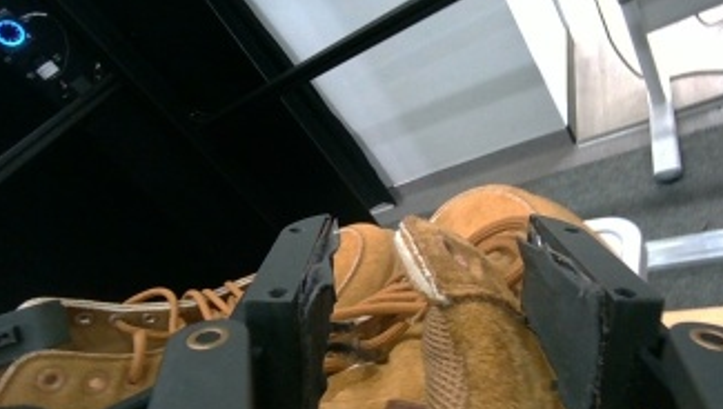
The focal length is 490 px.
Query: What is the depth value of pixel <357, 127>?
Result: 6.1 ft
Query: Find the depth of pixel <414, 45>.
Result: 5.2 ft
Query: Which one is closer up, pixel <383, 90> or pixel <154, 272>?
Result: pixel <154, 272>
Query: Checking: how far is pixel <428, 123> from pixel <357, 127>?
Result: 0.9 ft
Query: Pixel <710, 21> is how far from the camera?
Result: 5.5 ft
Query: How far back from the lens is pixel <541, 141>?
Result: 5.5 ft
